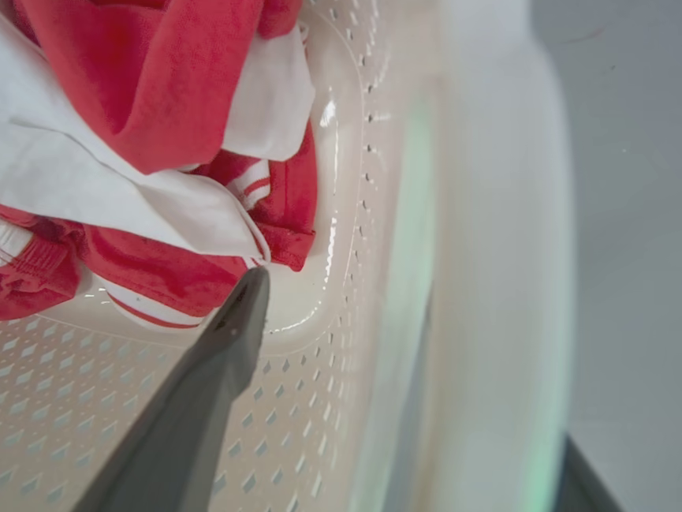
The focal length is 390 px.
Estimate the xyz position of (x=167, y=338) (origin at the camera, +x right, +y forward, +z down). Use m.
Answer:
(-0.106, 0.234, 0.050)

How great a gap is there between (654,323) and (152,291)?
282 mm

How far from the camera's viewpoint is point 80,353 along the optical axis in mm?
224

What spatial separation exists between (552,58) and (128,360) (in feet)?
0.90

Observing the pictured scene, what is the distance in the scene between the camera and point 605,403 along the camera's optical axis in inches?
9.06

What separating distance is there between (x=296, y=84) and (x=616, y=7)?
15.2 centimetres

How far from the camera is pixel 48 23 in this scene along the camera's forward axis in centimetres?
11.7

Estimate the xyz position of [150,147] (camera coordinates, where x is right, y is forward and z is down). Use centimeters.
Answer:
(-6.9, 14.0, -3.9)

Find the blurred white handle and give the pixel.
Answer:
[506,254]

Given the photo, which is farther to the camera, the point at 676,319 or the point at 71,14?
the point at 676,319

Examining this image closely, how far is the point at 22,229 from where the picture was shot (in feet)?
0.62

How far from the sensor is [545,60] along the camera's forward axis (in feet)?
0.61

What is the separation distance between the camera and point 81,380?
0.687 feet

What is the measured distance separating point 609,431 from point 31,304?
35.3cm

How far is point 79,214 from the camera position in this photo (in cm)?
17.2

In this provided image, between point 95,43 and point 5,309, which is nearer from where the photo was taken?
point 95,43

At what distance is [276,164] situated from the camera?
19.6 cm
